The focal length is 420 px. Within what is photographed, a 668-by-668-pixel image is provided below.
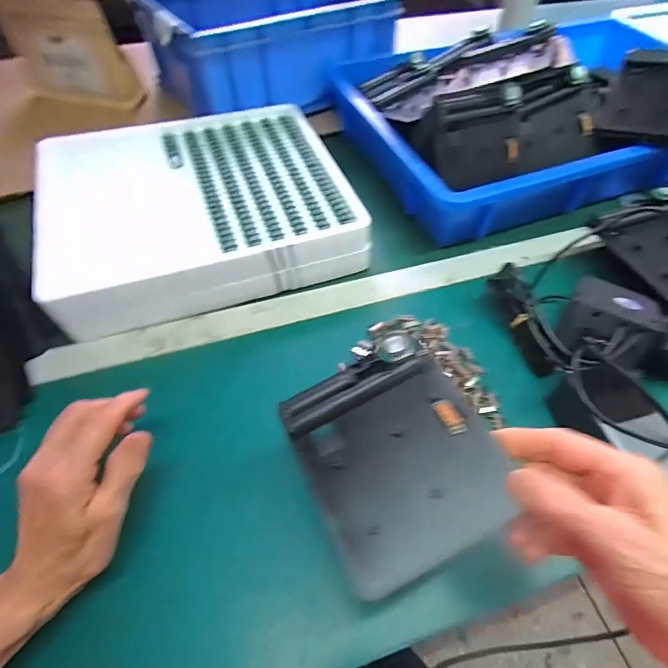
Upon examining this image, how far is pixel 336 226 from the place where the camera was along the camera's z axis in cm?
46.6

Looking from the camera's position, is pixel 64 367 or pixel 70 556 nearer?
pixel 70 556

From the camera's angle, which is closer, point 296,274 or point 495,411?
point 495,411

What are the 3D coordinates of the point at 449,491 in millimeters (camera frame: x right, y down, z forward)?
(67, 91, 228)

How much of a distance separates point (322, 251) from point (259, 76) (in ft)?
1.10

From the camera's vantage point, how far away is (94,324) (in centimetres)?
42.6

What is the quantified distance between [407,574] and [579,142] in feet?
1.82

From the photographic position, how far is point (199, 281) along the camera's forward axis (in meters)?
0.41

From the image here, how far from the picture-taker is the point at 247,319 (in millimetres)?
445

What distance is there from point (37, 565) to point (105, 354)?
8.90 inches

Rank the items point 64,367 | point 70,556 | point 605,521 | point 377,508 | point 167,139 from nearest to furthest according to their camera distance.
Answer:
point 605,521 → point 377,508 → point 70,556 → point 64,367 → point 167,139

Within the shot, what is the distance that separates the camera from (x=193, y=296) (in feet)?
1.40

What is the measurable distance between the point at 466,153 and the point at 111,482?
0.47 meters

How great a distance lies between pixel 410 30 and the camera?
1203mm

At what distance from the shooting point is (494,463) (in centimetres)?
22.8

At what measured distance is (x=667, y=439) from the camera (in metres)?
0.28

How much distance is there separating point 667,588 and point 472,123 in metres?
0.46

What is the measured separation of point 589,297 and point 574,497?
0.24 m

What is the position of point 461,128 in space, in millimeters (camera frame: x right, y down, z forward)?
(139, -218, 467)

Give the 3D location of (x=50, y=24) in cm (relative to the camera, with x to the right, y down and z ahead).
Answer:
(-39.5, -43.0, 67.2)

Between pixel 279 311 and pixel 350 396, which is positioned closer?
pixel 350 396

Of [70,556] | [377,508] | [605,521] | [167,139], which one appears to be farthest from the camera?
[167,139]

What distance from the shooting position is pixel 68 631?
0.28 meters
